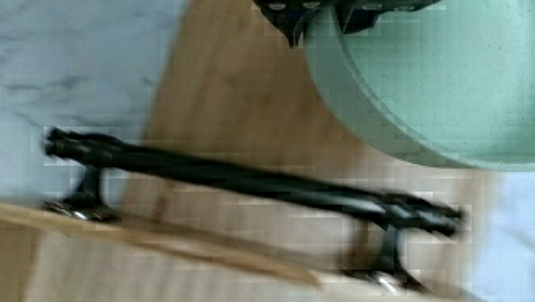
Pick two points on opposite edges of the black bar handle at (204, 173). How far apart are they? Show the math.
Physical span ≈ 30.6 cm
Edges: (45, 142), (460, 223)
Span in the image = √((460 - 45)² + (223 - 142)²) = 423 px
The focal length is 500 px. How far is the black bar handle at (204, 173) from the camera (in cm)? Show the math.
Depth = focal length × physical span / span in the image = 500 × 30.6 / 423 = 36.2 cm
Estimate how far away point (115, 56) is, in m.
0.485
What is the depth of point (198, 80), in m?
0.452
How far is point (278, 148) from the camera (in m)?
0.436
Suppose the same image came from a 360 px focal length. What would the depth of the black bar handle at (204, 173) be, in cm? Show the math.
Depth = focal length × physical span / span in the image = 360 × 30.6 / 423 = 26.0 cm
